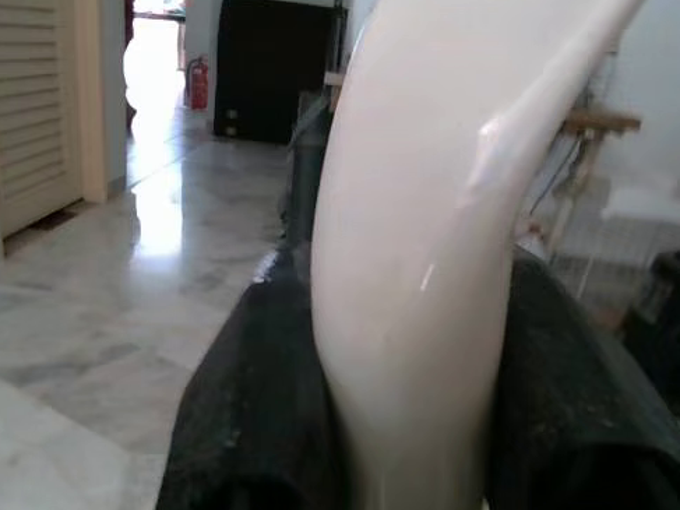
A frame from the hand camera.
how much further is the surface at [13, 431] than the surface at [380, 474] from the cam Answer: 1004mm
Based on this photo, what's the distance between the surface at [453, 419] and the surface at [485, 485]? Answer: 12mm
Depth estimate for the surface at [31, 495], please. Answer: 939mm
